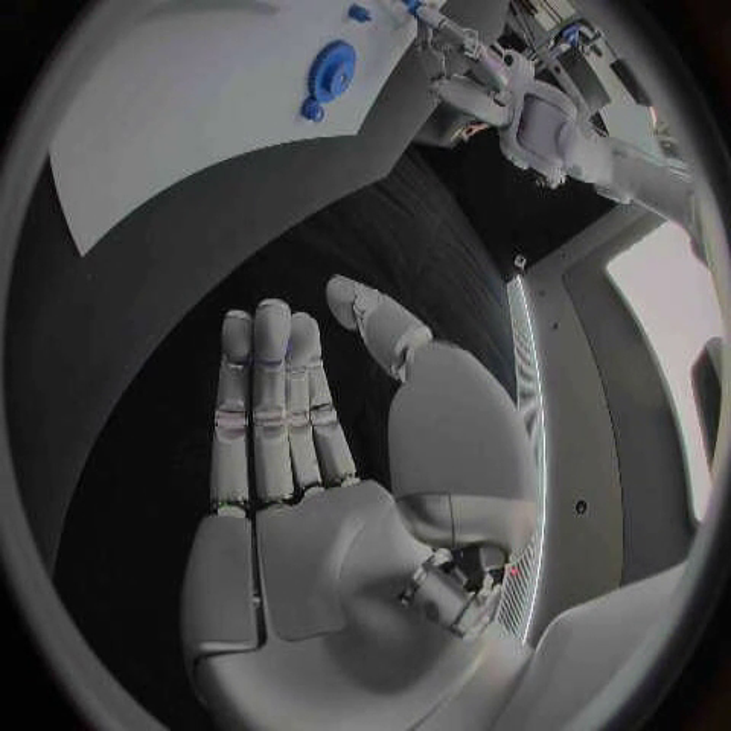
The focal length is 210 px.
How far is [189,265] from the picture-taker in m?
0.177

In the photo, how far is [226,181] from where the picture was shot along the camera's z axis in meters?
0.147

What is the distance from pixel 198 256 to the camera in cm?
18.4

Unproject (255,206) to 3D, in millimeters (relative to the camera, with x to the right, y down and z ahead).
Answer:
(-138, -168, 220)

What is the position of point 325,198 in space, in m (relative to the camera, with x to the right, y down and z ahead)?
(-0.078, -0.301, 0.405)

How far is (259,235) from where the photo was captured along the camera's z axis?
282 millimetres

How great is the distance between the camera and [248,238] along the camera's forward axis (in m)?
0.259

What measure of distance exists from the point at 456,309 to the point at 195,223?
4.505ft

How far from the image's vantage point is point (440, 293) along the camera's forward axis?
3.947 feet

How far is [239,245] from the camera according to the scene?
25.2 cm

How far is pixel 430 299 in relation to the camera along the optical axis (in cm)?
111.7

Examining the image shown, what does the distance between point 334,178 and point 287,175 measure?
17.4cm

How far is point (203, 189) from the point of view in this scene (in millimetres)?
128

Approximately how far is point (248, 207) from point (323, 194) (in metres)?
0.224

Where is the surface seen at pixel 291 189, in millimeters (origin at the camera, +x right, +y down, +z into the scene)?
(-106, -218, 266)
